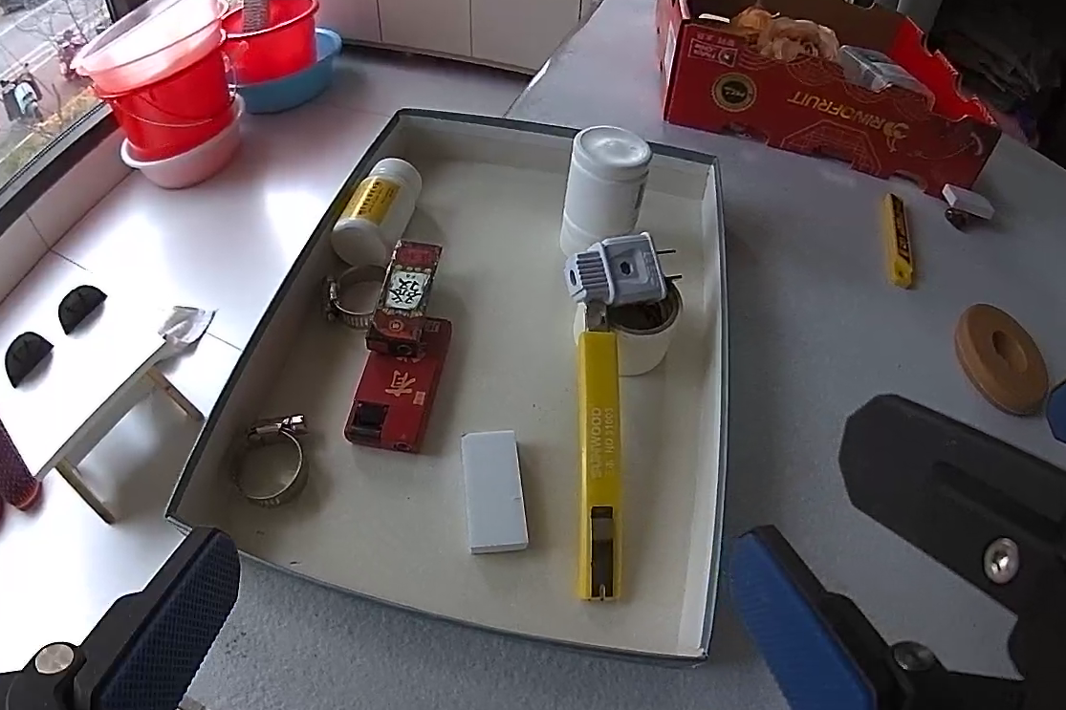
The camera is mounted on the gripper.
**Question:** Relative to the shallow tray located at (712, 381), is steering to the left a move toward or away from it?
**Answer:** away from

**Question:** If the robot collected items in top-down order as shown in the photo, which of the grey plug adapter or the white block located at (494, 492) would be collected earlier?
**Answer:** the grey plug adapter

